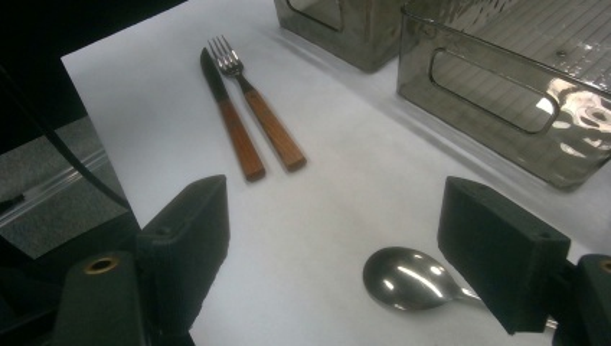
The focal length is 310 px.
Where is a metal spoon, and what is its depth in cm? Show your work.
Pixel: (411, 277)
Edges: (422, 253), (422, 309)
Size in the image = 309 - 253 = 56 px
Real size: about 3.3 cm
Depth = focal length * real size / size in the image = 310 * 3.3 / 56 = 18.3 cm
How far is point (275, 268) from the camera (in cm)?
20.3
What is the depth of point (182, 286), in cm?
6.6
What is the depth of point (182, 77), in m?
0.338
